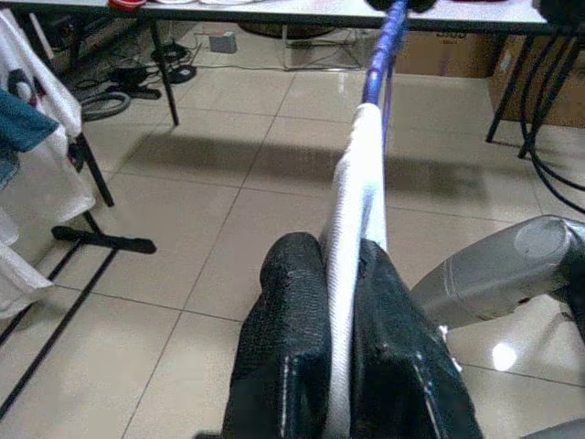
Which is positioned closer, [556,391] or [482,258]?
[482,258]

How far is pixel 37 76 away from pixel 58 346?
0.688 metres

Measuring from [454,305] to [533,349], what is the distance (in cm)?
68.7

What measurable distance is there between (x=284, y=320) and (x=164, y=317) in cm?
109.5

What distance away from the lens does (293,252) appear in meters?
0.075

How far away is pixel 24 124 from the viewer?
73.9 cm

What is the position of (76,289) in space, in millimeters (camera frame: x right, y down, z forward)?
(-671, 208, 1115)

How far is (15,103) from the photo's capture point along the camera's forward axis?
0.725 meters

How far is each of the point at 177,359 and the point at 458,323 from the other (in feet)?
2.451

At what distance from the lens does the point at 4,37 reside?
0.759 metres

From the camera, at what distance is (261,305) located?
0.227ft

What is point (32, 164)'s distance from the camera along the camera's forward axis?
2.931 ft

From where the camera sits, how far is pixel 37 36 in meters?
0.973

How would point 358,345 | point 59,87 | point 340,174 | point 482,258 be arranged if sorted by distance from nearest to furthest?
point 358,345 → point 340,174 → point 482,258 → point 59,87

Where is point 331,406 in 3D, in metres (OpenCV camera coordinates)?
(0.006, 0.032, 0.063)

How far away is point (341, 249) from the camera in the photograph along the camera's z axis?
0.248ft

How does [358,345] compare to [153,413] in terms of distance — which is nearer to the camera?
[358,345]

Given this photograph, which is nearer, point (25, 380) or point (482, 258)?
point (482, 258)

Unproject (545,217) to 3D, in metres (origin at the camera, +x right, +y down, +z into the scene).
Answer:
(0.259, -0.004, 0.387)

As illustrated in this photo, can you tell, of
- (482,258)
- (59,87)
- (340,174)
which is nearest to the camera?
(340,174)

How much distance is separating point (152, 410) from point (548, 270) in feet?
2.955

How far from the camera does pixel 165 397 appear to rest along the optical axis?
2.998 feet

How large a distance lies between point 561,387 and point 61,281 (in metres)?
1.416
